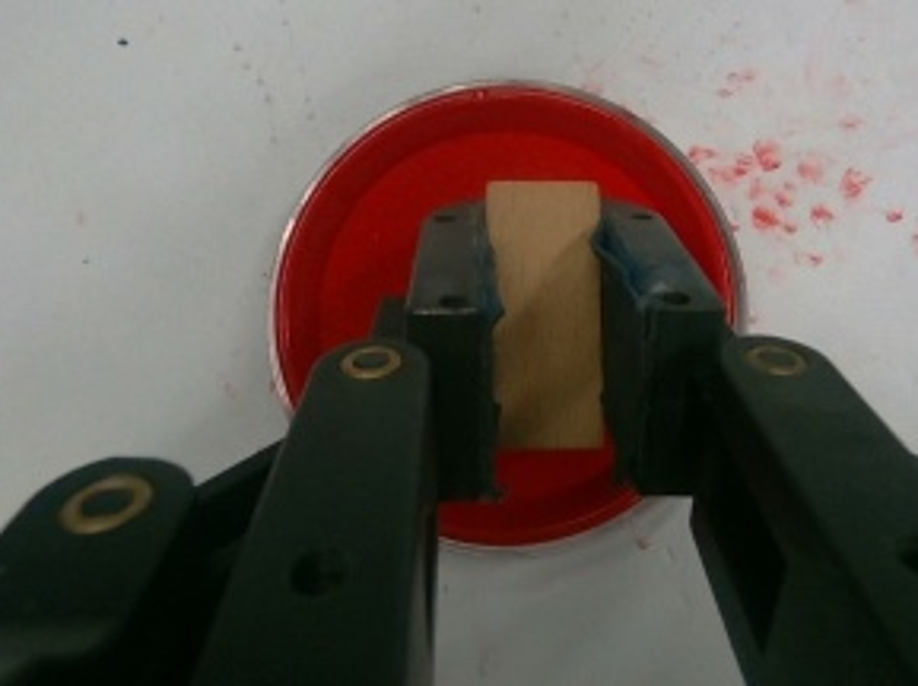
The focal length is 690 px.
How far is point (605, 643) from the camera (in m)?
0.122
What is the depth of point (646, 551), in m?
0.123
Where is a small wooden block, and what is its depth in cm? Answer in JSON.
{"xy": [541, 214], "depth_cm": 10.1}
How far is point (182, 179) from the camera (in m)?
0.135
